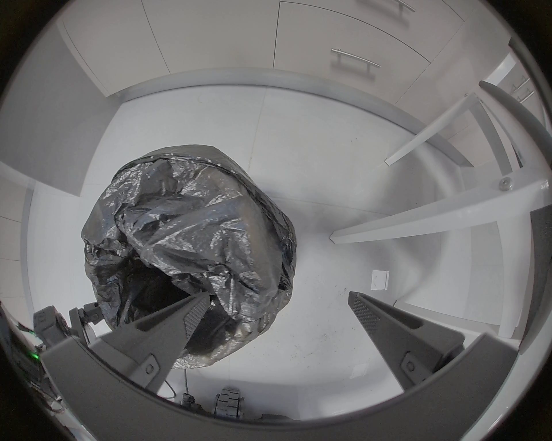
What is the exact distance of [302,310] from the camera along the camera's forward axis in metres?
0.350

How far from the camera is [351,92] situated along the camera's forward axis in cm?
41.1

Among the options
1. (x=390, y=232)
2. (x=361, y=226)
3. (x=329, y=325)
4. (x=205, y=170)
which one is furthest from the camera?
(x=329, y=325)

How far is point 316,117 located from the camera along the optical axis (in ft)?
1.477

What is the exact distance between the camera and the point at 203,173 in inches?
4.32

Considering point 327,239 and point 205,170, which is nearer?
point 205,170

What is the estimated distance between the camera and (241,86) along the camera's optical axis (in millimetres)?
452

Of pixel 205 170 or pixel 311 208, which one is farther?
pixel 311 208

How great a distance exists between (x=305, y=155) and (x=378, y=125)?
0.397 m

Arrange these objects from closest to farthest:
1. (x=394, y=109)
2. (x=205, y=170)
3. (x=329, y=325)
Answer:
(x=205, y=170)
(x=329, y=325)
(x=394, y=109)

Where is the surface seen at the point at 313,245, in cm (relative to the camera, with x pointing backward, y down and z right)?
(-38.0, 6.4, 9.8)

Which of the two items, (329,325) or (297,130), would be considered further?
(297,130)

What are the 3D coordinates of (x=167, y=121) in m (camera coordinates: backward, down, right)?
(-0.405, -0.365, -0.399)

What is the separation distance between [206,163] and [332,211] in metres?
0.360

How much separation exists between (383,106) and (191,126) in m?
0.733

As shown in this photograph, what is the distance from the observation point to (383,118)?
490 mm

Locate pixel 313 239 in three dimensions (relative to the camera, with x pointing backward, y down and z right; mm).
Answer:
(-382, 49, 98)

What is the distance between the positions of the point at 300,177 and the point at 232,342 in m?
0.395

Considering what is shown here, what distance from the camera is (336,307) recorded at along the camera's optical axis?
1.172 ft

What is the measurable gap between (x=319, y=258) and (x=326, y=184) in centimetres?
21.1

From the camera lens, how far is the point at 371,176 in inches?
16.97

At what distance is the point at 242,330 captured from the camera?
0.331 ft
